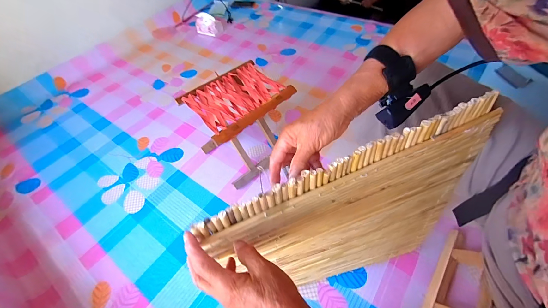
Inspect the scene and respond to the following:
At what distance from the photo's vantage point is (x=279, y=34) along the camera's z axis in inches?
51.39

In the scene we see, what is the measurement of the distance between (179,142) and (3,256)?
578 millimetres

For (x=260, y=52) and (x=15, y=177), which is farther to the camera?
(x=260, y=52)

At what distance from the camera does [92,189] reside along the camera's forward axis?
82.8cm

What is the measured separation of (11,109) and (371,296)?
1.545 meters

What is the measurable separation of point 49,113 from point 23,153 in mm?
237

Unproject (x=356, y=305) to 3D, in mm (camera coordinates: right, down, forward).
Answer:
(201, 371, 592)

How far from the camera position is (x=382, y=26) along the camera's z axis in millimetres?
1216

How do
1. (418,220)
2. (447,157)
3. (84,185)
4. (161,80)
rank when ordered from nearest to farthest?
(447,157) < (418,220) < (84,185) < (161,80)

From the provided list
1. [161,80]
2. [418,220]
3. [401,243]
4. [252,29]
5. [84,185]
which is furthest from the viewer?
[252,29]

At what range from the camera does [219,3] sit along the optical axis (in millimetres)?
1505

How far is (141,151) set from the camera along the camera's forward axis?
928 millimetres

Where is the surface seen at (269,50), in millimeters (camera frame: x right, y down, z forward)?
(-26, -544, 1272)

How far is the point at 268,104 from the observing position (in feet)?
2.217

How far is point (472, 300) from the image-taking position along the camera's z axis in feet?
1.874

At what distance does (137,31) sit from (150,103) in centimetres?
63.7

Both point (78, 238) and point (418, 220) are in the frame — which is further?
point (78, 238)

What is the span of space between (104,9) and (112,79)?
0.505m

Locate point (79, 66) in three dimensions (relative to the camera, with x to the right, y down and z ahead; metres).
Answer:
(-0.998, -0.449, 1.243)

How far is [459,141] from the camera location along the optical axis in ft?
1.122

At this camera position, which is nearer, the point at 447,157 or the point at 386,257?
the point at 447,157

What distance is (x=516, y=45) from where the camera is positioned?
0.257 metres

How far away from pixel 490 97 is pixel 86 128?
4.173 feet
